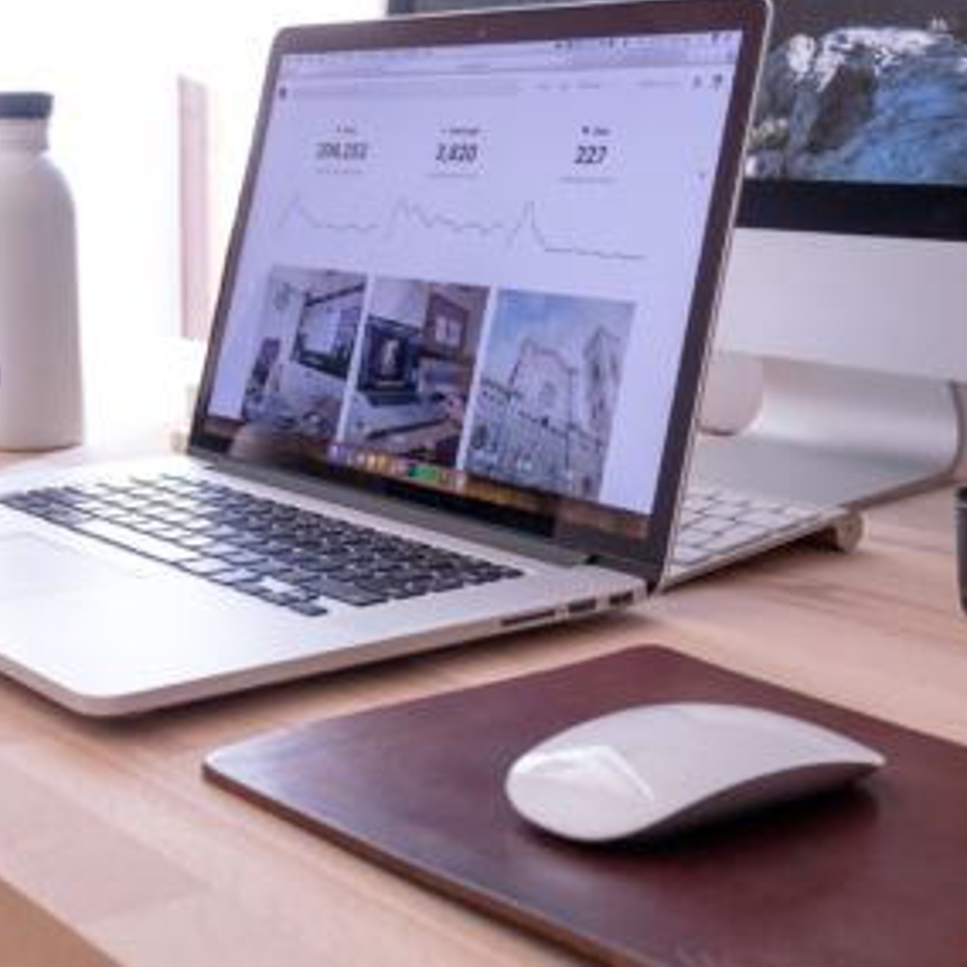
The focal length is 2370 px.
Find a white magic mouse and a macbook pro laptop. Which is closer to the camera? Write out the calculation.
White magic mouse: pixel (675, 771), depth ≈ 67.2 cm
Macbook pro laptop: pixel (379, 372), depth ≈ 103.1 cm
Depths: 67.2 < 103.1
Closer: white magic mouse
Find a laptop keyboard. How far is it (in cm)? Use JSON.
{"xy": [253, 543], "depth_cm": 94.1}
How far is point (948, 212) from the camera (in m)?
1.010
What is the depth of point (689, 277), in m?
0.911
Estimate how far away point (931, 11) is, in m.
1.035
